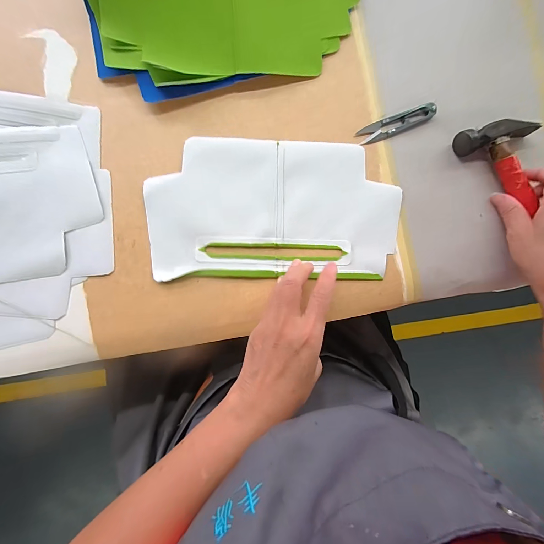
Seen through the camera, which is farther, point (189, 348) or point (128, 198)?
point (189, 348)

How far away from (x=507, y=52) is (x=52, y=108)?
1.923ft

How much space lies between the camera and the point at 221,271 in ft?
1.066

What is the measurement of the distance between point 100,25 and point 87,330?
35.1 cm

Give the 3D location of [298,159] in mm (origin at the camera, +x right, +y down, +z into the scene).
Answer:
(32, -135, 340)

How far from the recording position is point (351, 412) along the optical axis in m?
0.224

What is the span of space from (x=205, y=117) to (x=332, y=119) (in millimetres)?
154

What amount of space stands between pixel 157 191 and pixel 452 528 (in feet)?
1.190

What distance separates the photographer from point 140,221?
0.326 metres

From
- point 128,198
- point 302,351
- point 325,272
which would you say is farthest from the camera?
point 128,198

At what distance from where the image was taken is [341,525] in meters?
0.149

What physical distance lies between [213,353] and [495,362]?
1.962ft

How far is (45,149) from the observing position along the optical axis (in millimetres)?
322

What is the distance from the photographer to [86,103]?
335mm

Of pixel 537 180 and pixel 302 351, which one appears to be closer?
pixel 302 351

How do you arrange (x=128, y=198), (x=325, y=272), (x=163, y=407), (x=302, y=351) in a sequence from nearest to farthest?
(x=302, y=351) → (x=325, y=272) → (x=128, y=198) → (x=163, y=407)

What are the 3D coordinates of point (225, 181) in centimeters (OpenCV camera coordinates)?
(-5.4, -10.5, 33.0)

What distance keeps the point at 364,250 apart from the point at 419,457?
0.211 meters

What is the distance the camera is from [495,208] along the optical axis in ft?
1.120

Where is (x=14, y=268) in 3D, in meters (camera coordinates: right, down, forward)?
(-0.281, -0.003, 0.310)

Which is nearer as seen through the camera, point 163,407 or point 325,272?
point 325,272

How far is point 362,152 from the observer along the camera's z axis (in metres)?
0.346

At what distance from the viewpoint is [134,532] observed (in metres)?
0.205
